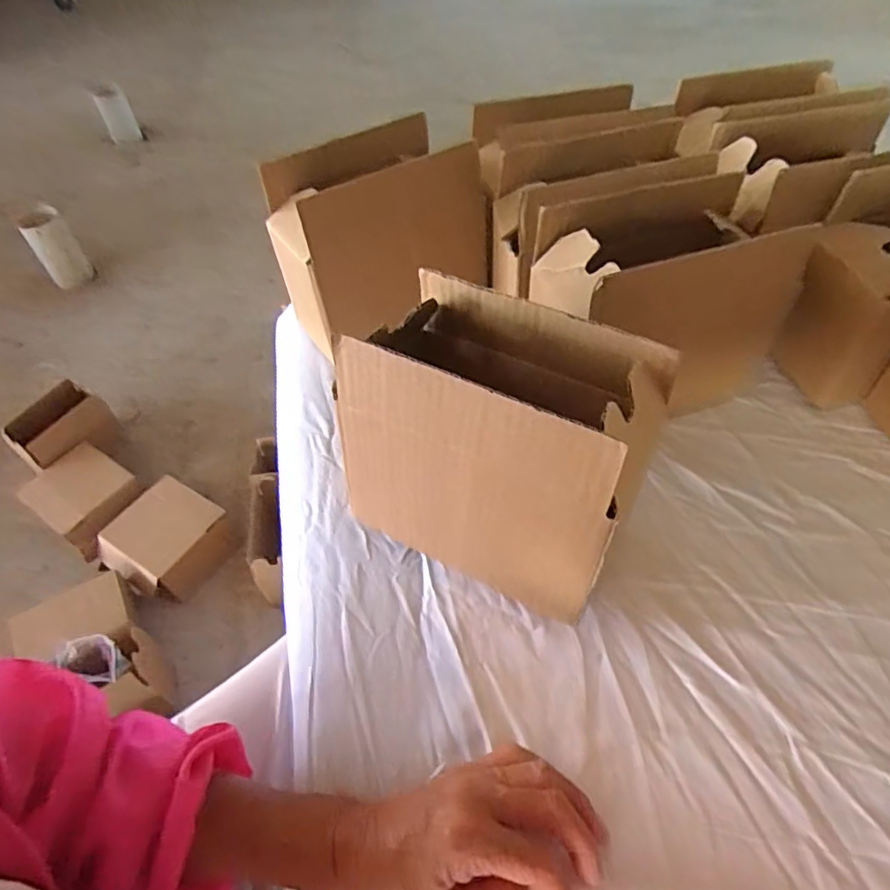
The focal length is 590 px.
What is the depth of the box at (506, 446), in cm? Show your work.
Endpoints: (334, 347), (647, 464)
True size ≈ 21.3 cm
Size in the image = √((647 − 334)² + (464 − 347)²) = 334 px
Distance from the camera = focal length × true size ÷ size in the image = 590 × 21.3 ÷ 334 = 37.6 cm
